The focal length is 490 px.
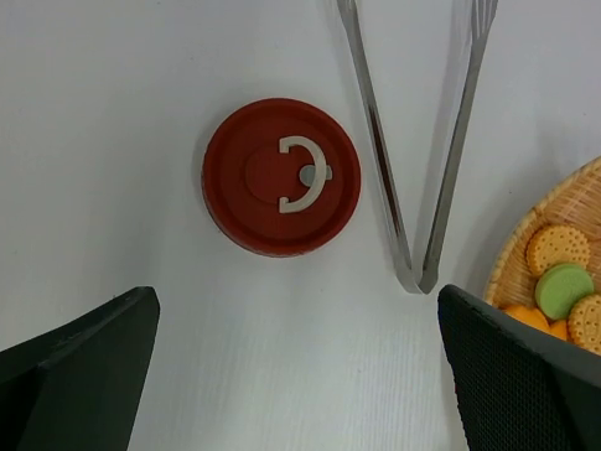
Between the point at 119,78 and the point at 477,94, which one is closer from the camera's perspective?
the point at 119,78

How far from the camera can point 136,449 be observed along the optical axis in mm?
316

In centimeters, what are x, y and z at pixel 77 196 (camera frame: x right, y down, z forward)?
(-15.6, -2.0, 33.4)

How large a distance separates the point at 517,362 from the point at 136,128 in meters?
0.317

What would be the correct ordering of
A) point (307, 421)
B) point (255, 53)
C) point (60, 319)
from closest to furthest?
1. point (60, 319)
2. point (307, 421)
3. point (255, 53)

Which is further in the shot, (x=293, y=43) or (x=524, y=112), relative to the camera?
(x=524, y=112)

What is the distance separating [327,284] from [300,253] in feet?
0.116

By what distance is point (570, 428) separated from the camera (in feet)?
0.253

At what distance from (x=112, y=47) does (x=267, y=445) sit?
0.309 metres

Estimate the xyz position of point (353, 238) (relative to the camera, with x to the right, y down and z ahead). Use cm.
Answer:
(4.0, 1.0, 37.1)

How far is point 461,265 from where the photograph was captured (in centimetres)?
38.6

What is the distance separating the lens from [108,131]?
0.345 m

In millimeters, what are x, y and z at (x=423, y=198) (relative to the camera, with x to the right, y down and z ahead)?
(98, -21, 388)

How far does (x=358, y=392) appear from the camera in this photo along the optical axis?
353 mm

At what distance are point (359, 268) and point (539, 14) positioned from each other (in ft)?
0.950

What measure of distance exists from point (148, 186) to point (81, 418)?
265 millimetres

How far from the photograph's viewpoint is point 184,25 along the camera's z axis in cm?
37.0

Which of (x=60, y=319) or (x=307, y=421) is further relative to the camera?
(x=307, y=421)

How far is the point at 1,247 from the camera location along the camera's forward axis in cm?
31.9

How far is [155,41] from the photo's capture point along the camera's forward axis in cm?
36.3

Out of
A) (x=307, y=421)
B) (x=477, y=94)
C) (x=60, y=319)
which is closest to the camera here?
(x=60, y=319)

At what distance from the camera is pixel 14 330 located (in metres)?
0.312

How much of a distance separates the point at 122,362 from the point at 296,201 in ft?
0.748
